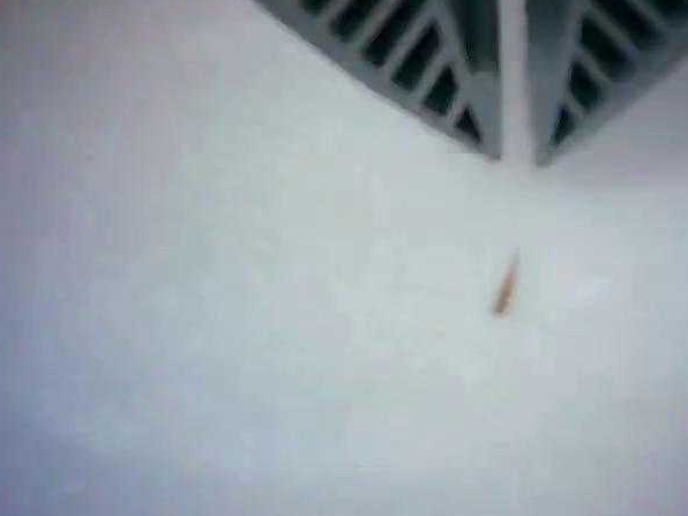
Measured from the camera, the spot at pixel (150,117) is 0.127m away.
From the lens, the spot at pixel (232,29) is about 0.120m away.
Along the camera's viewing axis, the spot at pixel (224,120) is 0.128m out.
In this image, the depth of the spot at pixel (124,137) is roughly 0.129m.
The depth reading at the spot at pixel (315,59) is 0.123m.
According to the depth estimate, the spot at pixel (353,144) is 0.131m from the camera.
